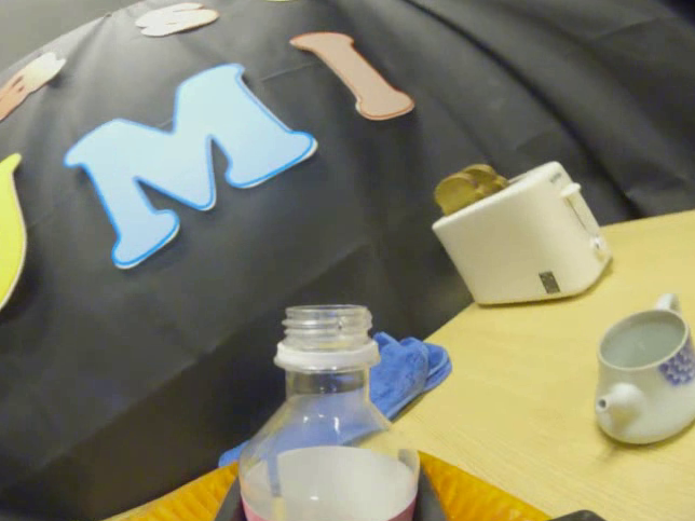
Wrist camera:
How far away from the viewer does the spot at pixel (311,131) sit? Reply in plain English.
The distance between the camera and the spot at pixel (311,131) comes out to 517 mm.
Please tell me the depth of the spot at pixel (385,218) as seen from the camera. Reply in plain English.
Measured from the camera, the spot at pixel (385,218) is 527 mm away.
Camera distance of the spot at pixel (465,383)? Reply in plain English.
The scene depth at the spot at pixel (465,383) is 321 mm.
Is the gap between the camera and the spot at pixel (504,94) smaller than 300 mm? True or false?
false
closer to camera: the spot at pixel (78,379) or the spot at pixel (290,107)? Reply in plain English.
Measured from the camera, the closer of the spot at pixel (78,379) and the spot at pixel (290,107) is the spot at pixel (78,379).
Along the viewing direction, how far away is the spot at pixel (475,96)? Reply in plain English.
Along the camera's viewing axis, the spot at pixel (475,96) is 554 mm out.
